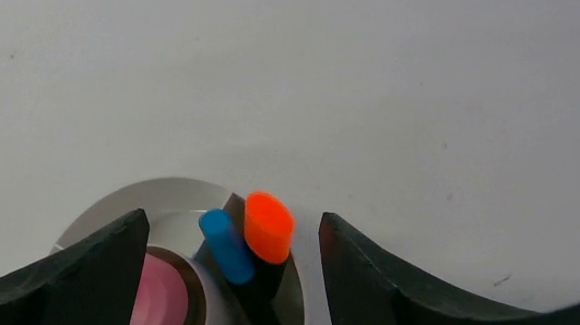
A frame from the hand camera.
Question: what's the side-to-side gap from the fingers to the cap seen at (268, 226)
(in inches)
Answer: right by 0.6 in

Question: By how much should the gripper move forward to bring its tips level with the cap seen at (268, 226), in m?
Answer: 0.020 m

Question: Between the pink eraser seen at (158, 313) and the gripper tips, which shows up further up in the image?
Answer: the gripper tips

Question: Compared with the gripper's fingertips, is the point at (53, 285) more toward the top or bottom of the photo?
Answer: bottom

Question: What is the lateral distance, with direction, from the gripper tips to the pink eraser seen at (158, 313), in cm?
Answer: left by 2.8 cm

